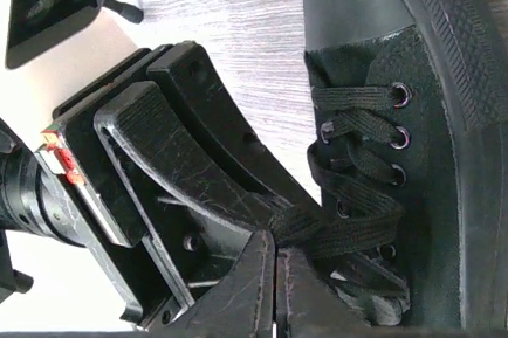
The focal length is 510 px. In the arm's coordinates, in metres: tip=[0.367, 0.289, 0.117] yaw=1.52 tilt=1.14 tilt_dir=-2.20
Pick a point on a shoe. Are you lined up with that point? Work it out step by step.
Shoe: at (417, 153)
Spot straight below the gripper: (447, 202)
Offset right in the picture ~ -0.015 m
Offset up in the picture ~ 0.014 m
Picture right, in the arm's axes = (cos(yaw), sin(yaw)) = (cos(1.52), sin(1.52)) = (0.051, 0.999)
Picture up, in the arm's axes = (-sin(yaw), cos(yaw)) = (-0.999, 0.051)
Move = offset right * picture right + offset up * picture up = -0.015 * (0.051, 0.999) + 0.014 * (-0.999, 0.051) = (-0.015, -0.014) m
New position = tip + move = (0.367, 0.289) + (-0.015, -0.014) = (0.352, 0.275) m
Length of the move = sqrt((-0.015)**2 + (-0.014)**2) = 0.021 m
Lined up (within 0.02 m)? 0.021 >= 0.02, so no
